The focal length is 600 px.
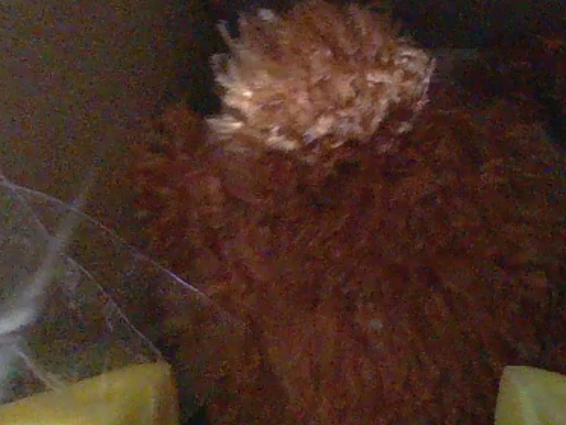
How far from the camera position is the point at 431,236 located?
0.109 metres

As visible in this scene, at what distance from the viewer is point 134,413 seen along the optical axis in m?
0.080

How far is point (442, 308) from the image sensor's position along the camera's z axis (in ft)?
0.354

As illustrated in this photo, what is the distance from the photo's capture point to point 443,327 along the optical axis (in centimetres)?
10.8

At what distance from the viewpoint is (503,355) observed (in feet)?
0.354

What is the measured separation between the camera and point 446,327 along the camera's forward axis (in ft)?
0.353

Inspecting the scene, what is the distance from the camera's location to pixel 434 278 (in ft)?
0.356
